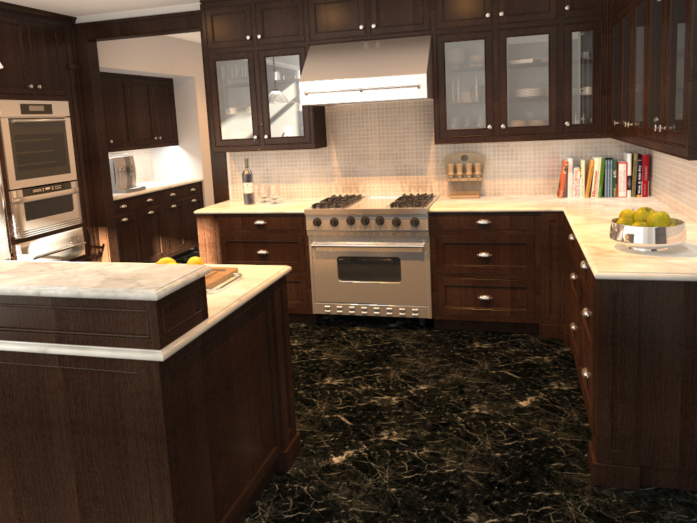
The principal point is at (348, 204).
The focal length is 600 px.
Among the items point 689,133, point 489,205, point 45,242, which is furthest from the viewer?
point 45,242

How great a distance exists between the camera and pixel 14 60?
480cm

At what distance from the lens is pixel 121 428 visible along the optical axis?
186cm

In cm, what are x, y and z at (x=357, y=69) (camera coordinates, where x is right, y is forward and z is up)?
(7, 430, 97)

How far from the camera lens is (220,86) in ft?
15.9

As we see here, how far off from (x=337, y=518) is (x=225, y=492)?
48 centimetres

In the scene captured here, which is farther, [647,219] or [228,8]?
[228,8]

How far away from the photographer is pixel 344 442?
9.60 feet

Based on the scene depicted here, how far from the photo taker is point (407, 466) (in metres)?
2.70

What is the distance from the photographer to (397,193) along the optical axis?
193 inches

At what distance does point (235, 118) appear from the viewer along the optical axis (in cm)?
486

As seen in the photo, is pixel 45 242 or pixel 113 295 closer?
pixel 113 295

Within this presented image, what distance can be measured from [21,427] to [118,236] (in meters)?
4.23

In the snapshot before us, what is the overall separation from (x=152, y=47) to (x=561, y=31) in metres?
4.35

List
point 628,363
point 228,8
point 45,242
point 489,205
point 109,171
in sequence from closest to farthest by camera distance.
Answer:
point 628,363 → point 489,205 → point 228,8 → point 45,242 → point 109,171

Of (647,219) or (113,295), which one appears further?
(647,219)

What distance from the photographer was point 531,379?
11.5ft

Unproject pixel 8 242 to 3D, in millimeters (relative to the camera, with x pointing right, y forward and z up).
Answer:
(-2637, 4661, -295)

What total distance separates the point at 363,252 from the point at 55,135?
9.57 ft

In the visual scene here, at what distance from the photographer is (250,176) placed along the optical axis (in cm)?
484

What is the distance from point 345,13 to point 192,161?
3.74m

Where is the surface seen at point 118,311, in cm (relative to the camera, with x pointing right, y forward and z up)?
(-69, 180, -32)

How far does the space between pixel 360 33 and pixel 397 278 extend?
183 cm
